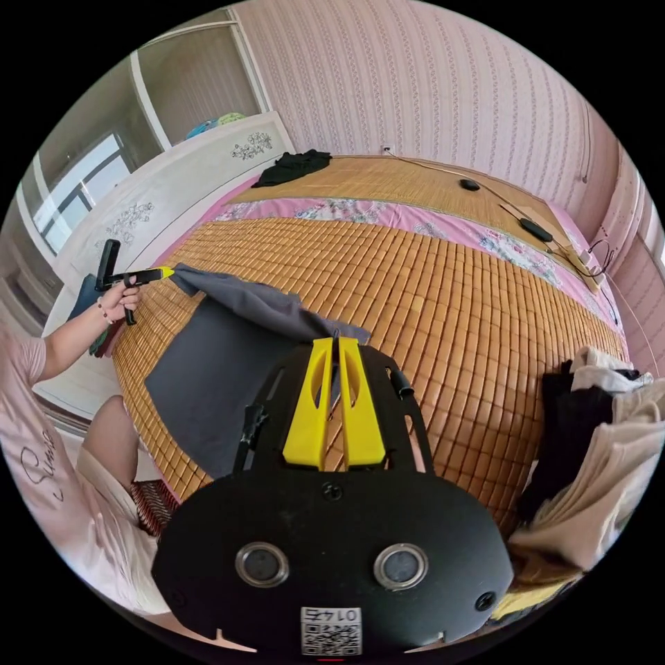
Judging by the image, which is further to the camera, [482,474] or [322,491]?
[482,474]

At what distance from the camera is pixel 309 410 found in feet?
0.239

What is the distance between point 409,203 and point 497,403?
70.5 centimetres

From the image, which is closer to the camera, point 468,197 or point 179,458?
point 179,458

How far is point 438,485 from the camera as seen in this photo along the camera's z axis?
4.3 cm

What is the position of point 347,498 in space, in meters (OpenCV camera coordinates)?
(0.005, 0.043, 0.042)

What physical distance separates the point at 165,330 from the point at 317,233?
575 mm

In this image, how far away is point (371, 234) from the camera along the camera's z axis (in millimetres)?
505

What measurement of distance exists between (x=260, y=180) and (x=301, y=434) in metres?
1.544

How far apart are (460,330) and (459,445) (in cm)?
20.8

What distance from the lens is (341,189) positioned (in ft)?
2.416

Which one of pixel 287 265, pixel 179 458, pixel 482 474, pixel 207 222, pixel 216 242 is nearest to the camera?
pixel 482 474

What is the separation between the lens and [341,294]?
16.29 inches

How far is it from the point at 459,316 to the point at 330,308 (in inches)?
10.56

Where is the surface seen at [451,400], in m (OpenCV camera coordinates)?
(0.199, 0.097, 0.273)

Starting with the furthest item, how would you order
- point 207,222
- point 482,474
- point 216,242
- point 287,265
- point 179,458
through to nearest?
point 207,222
point 216,242
point 287,265
point 179,458
point 482,474

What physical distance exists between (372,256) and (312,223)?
29.7 centimetres

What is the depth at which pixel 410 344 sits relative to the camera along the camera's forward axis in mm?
332

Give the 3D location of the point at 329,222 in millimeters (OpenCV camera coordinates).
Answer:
(-2, -399, 589)

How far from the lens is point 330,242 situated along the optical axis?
1.710 ft

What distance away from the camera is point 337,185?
77.5 cm

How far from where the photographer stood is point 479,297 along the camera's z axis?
1.145 ft
